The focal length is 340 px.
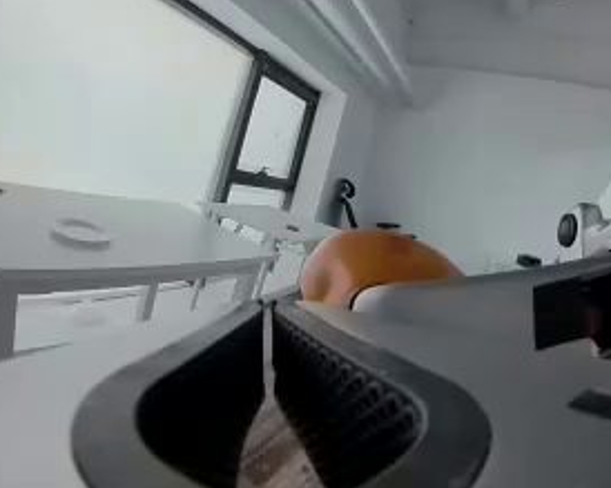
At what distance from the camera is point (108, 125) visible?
4.497 ft

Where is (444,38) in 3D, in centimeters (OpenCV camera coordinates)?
(154.2, -205.1, 298.2)

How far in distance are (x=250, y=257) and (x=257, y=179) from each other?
4.891 feet

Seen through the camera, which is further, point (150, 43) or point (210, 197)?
point (210, 197)

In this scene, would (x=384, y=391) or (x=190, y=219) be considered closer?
(x=384, y=391)

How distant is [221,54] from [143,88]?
0.582m

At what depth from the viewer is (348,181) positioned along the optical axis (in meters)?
3.034

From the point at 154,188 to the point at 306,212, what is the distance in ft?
4.453

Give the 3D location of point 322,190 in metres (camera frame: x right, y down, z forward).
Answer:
(0.141, -0.433, 2.770)

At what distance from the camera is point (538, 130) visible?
108.82 inches

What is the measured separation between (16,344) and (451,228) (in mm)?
3316

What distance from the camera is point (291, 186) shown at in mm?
2819

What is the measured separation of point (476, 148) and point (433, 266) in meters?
3.411

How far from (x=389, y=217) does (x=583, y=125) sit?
207.8cm

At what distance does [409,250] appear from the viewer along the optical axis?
0.139 m

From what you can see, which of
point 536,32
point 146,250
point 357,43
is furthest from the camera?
point 536,32

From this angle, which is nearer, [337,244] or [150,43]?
[337,244]

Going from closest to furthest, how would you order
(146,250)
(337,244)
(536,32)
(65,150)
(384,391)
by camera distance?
(384,391), (337,244), (146,250), (65,150), (536,32)

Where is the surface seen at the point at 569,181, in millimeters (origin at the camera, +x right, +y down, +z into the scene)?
(2438, -414, 2716)

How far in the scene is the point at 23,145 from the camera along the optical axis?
1.083 meters

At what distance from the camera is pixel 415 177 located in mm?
3280

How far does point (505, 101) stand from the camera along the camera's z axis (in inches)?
111.98

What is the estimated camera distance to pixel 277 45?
1753 mm
